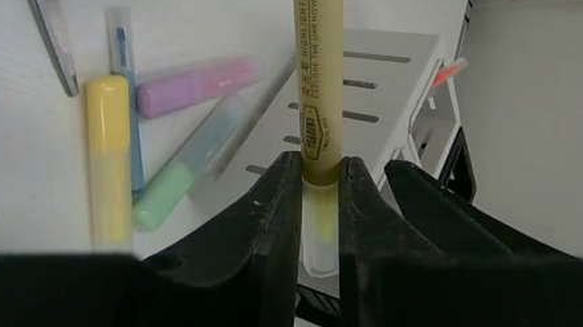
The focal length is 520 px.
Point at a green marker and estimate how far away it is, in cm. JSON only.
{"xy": [191, 162], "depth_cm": 35.5}
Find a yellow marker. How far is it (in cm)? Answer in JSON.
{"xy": [109, 129], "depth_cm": 29.4}
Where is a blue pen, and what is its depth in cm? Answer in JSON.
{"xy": [118, 16], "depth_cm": 30.5}
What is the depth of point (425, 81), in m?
0.39
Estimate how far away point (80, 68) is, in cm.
29.2
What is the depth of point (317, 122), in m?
0.13
